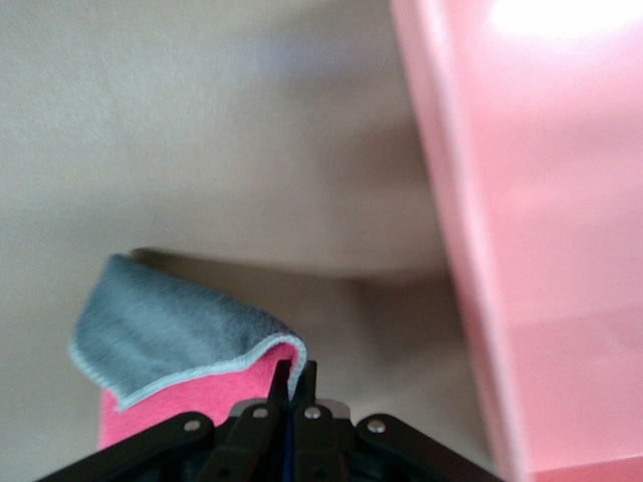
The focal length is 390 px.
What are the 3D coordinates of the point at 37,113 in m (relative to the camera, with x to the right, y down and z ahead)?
(-0.147, -0.066, 0.198)

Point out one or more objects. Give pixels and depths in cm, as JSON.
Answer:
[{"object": "cloth", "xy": [176, 351], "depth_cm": 18.4}, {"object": "wall", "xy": [472, 261], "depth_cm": 20.8}]

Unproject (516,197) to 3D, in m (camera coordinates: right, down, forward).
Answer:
(0.098, -0.023, 0.196)

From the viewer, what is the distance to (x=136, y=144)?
7.88 inches

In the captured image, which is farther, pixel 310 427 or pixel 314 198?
pixel 314 198

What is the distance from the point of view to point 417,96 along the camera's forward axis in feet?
0.601

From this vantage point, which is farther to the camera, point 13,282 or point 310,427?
point 13,282

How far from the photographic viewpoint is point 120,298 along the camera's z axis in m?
0.206

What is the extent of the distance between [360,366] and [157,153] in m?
0.167

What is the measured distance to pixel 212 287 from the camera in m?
0.226

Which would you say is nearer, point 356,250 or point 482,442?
point 356,250

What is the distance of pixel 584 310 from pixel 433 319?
0.271 ft

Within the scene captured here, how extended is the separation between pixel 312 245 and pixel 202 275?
6.7 cm

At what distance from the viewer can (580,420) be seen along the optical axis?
239 millimetres

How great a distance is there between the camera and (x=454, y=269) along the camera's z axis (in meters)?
0.213

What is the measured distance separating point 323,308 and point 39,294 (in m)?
0.172

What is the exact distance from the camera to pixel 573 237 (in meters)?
0.201

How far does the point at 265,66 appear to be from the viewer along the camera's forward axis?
18.5 cm
